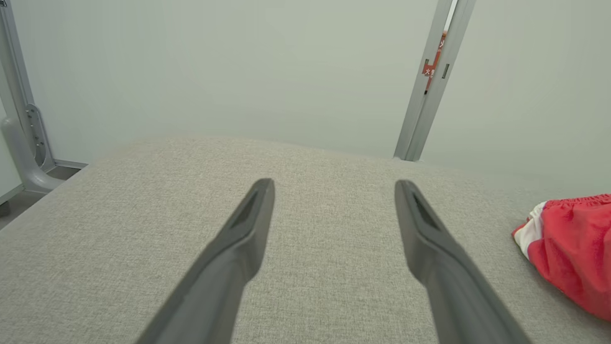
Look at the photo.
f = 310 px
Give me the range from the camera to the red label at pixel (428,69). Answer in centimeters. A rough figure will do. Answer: 71
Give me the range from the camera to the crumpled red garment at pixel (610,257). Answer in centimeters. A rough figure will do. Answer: 23
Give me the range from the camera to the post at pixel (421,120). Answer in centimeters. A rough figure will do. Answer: 77
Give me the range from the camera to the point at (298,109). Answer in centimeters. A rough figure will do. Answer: 78
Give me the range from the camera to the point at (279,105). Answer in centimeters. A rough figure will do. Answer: 78
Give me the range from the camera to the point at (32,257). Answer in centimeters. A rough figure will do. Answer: 26
